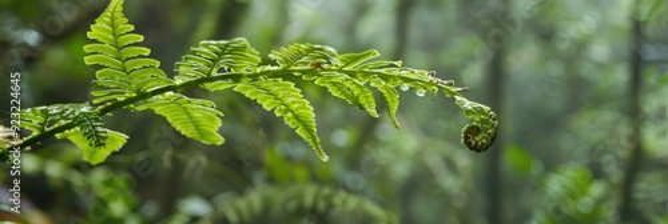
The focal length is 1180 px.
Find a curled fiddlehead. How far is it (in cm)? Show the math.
Location: (478, 126)
Opposite edges: (472, 102), (484, 151)
Apparent span = √((484 − 472)² + (151 − 102)²) = 50 px
True span ≈ 2.6 cm
Depth = focal length × true span / apparent span = 1180 × 2.6 / 50 = 61.4 cm
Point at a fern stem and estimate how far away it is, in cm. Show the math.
Location: (218, 79)
Opposite edges: (22, 143), (458, 87)
Apparent span = √((458 − 22)² + (143 − 87)²) = 440 px
True span ≈ 22.6 cm
Depth = focal length × true span / apparent span = 1180 × 22.6 / 440 = 60.6 cm
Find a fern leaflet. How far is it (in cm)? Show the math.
Location: (286, 107)
Opposite edges: (254, 82), (327, 156)
Apparent span = √((327 − 254)² + (156 − 82)²) = 104 px
True span ≈ 5.8 cm
Depth = focal length × true span / apparent span = 1180 × 5.8 / 104 = 65.8 cm
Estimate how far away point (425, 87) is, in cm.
61.1
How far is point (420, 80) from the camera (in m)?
0.608
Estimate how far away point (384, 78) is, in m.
0.617
